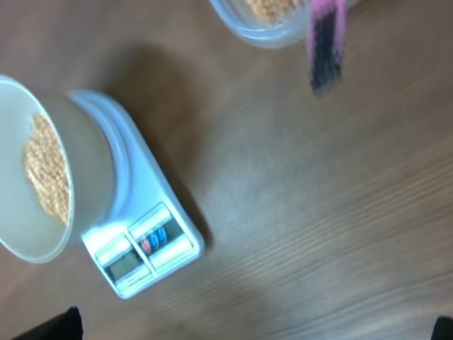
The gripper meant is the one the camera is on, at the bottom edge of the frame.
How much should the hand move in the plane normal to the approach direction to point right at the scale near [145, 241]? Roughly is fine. Left 12 cm and down 13 cm.
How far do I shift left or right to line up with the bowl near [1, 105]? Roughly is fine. Left 25 cm.
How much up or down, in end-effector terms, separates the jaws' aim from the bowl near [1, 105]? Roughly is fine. Up 1 cm.
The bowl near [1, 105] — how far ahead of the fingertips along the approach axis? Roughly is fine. About 28 cm.
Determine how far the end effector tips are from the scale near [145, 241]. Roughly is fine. About 31 cm.
